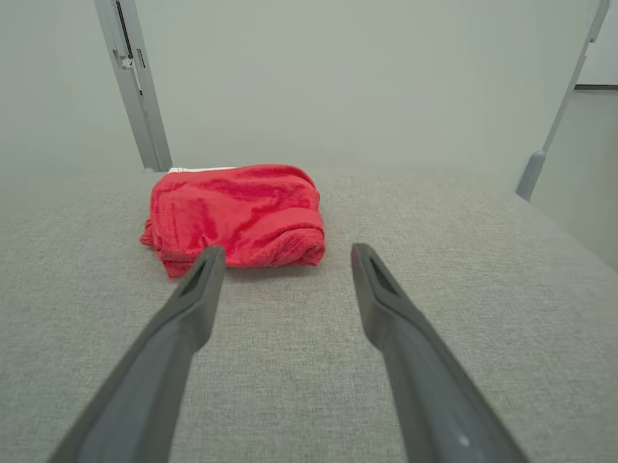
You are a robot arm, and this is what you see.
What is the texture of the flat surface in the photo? The surface has a fine, speckled, fabric-like texture.
Estimate how far from the lens the point at (264, 315) is. 22.8 cm.
Camera-to-point at (293, 396) range? 18.6 cm.
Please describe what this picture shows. The picture shows a bundled red cloth resting on a grey surface in front of a pale wall, with two dark gripper fingers extending from the bottom edge.
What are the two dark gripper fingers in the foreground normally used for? Grasping and holding objects
How far does the camera sit from the folded red cloth garment near (238, 213)? 27.2 cm.
Depth of the point at (507, 192) minus depth of the point at (467, 348)? 20.7 cm.
